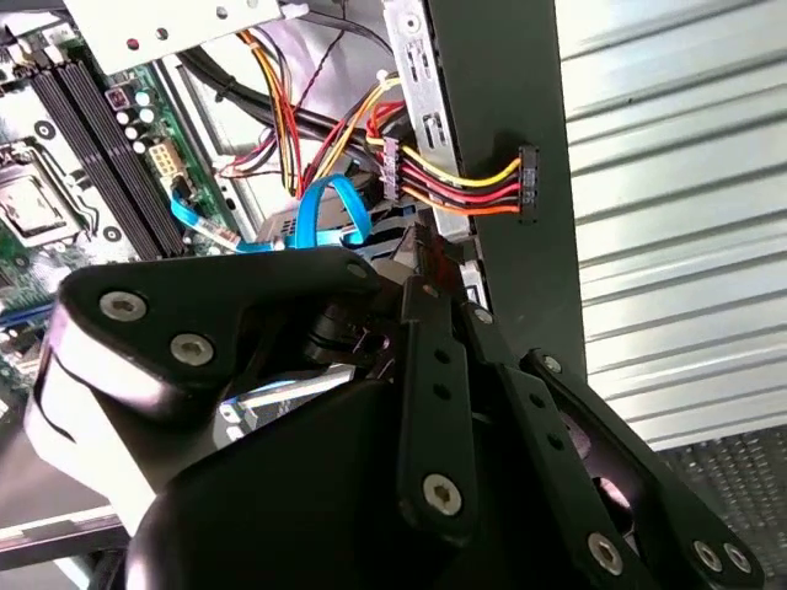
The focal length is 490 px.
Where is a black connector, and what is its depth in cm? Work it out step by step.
Location: (529, 153)
Opposite edges: (528, 145), (528, 221)
Span in pixels = 221 − 145 = 76 px
Actual span ≈ 2.4 cm
Distance = focal length × actual span ÷ span in pixels = 490 × 2.4 ÷ 76 = 15.5 cm
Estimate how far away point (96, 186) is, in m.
0.315
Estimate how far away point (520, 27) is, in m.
0.144
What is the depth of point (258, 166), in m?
0.310
